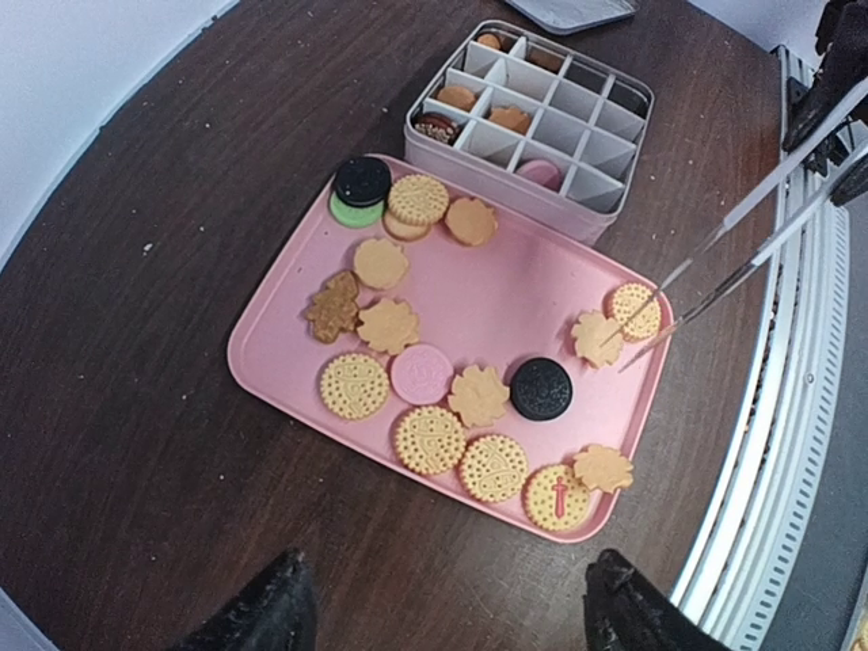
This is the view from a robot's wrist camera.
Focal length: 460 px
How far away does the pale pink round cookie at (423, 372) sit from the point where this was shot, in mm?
Roughly 322 mm.

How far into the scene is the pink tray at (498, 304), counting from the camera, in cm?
That's 34.6 cm.

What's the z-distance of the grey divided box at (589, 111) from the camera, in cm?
Depth: 36.9 cm.

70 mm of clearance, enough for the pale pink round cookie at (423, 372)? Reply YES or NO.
YES

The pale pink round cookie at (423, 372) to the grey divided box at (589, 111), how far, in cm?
Roughly 27.8 cm in a straight line.

